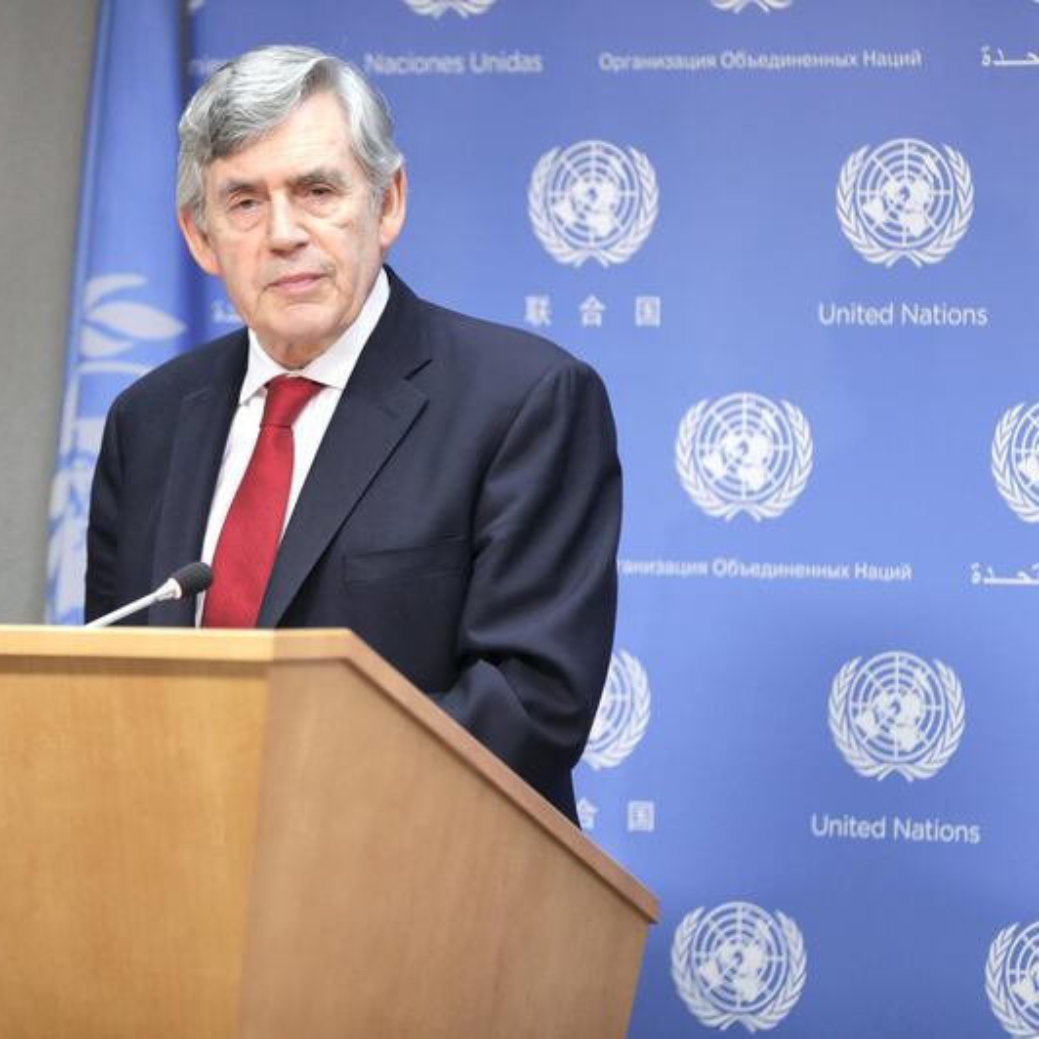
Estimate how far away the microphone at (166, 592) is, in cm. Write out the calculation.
Opposite edges: (87, 627), (210, 565)
Physical size parallel to the image plane ~ 11.6 cm
Size in pixels = sqrt((210 - 87)**2 + (627 - 565)**2) = 138 px
Focal length ~ 5160 px
Distance = focal length * physical size / size in pixels = 5160 * 11.6 / 138 = 433.7 cm
